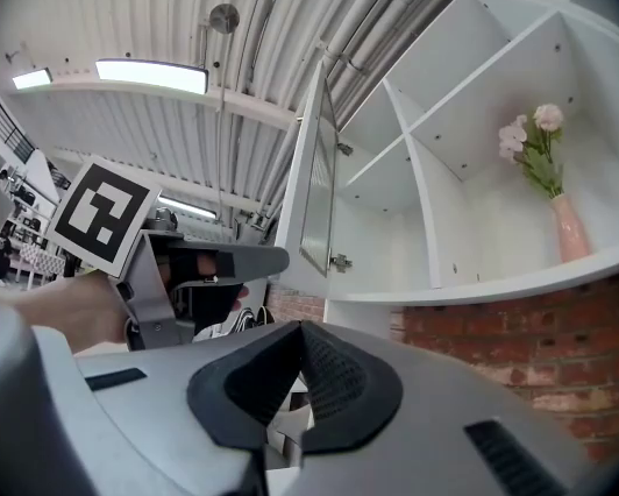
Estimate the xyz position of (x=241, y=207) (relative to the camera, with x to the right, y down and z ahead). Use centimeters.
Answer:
(-127.8, -74.6, 309.7)

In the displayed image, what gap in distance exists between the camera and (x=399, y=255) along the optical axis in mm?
550

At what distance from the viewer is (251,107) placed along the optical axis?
125.0cm

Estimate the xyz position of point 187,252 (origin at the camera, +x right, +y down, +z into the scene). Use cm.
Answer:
(-8.8, 0.4, 11.1)

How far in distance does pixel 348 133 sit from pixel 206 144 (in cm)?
217.5

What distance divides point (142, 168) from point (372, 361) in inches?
162.59

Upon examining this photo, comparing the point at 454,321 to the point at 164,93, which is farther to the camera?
the point at 164,93

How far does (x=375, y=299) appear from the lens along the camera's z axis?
0.300 meters

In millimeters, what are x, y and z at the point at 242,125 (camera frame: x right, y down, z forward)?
(-744, -1370, 1618)

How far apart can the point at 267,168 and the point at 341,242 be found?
7.239 ft

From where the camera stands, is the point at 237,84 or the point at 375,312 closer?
the point at 375,312

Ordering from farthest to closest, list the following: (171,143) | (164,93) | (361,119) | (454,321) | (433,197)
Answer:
(171,143)
(164,93)
(361,119)
(454,321)
(433,197)

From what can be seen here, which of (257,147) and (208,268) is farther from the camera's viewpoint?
(257,147)

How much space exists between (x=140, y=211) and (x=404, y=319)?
2.235 ft

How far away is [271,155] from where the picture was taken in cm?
204.3

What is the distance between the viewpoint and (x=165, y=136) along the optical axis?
169.9 cm

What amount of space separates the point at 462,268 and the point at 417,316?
0.328m

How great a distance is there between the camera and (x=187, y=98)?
1053 mm

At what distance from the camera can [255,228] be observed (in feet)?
11.297

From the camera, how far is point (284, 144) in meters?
1.427

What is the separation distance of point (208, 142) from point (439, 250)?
2.593 meters

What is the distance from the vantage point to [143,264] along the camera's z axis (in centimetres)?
7.9

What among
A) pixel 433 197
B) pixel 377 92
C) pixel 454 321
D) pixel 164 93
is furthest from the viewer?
pixel 164 93
